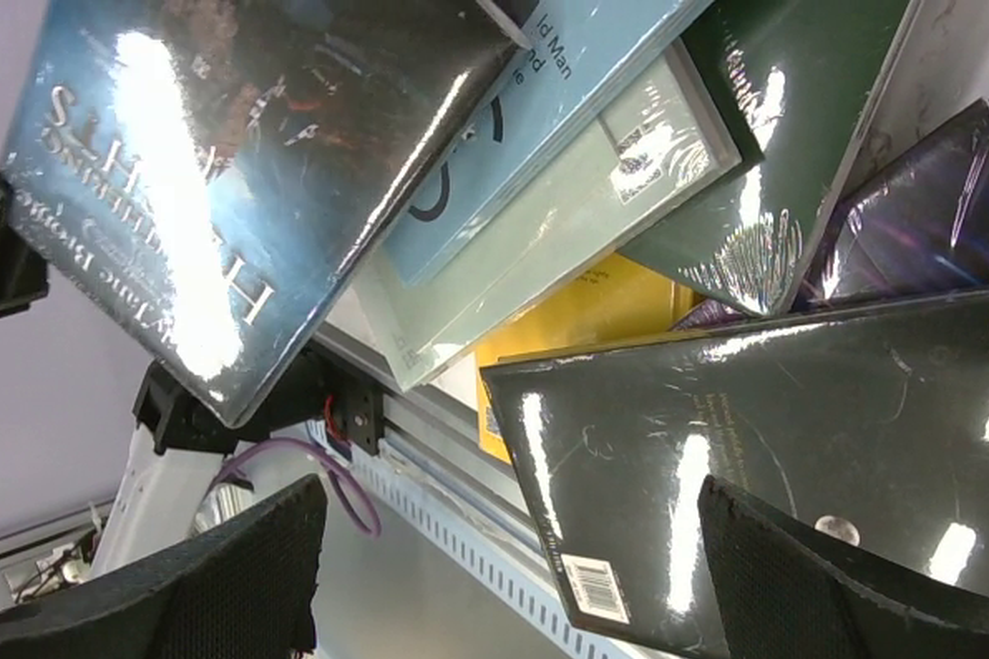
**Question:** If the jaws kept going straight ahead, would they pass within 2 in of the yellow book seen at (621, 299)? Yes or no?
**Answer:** no

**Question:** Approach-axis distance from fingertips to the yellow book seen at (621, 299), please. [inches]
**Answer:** About 5.7 in.

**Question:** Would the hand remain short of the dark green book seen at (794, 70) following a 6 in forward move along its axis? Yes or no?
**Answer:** no

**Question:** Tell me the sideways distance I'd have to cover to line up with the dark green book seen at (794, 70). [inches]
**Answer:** That's 3.4 in to the right.

